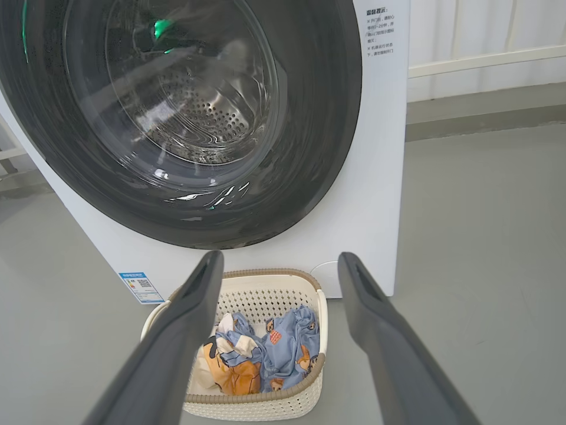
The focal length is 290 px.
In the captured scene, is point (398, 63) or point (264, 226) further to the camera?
point (264, 226)

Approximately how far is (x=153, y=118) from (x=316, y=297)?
38.6 cm

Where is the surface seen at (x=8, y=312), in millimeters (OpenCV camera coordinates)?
(-735, 268, 735)

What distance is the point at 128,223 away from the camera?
0.477 metres

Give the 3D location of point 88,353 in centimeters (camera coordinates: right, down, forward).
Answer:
(-40.5, 29.6, 58.8)

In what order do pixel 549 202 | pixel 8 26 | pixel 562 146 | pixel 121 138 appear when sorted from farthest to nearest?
pixel 562 146 > pixel 549 202 > pixel 121 138 > pixel 8 26

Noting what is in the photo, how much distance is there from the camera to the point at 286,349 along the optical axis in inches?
17.16

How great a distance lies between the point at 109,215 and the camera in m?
0.473

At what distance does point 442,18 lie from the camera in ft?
3.156

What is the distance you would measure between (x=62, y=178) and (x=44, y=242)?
79.4 centimetres

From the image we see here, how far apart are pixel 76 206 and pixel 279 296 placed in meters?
0.399

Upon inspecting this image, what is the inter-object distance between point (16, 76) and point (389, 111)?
48.0 cm

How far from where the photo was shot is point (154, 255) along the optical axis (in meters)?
0.555

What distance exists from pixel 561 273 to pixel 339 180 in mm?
487

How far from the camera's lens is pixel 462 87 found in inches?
45.75

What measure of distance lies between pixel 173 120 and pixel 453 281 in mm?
590

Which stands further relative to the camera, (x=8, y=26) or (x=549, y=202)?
(x=549, y=202)

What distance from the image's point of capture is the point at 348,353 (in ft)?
1.649

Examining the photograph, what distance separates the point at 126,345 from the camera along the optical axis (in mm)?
591

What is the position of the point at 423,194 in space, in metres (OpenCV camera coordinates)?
(0.392, -0.049, 0.829)

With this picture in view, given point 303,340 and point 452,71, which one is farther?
point 452,71

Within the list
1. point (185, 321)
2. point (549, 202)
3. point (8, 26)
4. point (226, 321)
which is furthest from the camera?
point (549, 202)

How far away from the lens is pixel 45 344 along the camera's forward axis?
624mm
